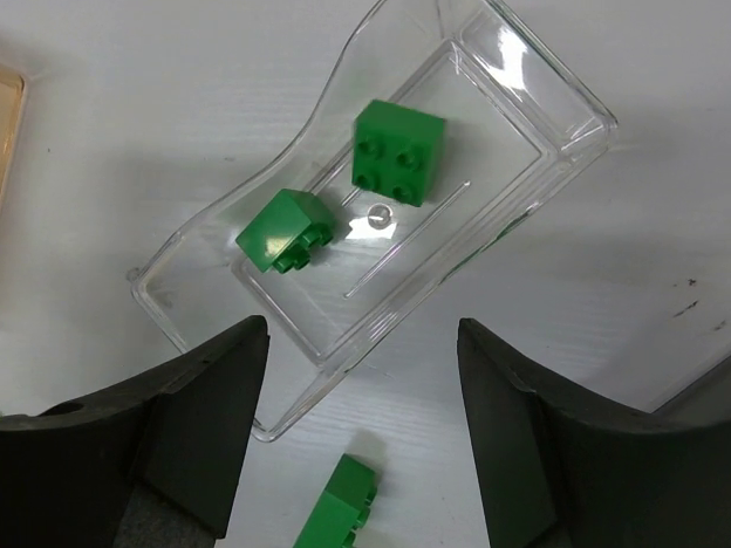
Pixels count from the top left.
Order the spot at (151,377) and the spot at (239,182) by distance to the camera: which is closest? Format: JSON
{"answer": "spot at (151,377)"}
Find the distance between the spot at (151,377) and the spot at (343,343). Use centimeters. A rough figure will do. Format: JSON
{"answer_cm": 14}
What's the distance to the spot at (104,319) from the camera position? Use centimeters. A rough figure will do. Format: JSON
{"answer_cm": 26}
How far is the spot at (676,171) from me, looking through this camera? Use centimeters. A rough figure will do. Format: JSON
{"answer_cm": 18}
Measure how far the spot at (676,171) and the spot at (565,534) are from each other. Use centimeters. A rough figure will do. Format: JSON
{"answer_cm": 17}
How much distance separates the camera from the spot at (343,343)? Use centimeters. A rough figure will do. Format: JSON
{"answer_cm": 23}
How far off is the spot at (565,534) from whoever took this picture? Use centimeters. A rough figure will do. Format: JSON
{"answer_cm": 7}
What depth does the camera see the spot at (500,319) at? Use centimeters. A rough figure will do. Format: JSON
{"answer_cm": 21}
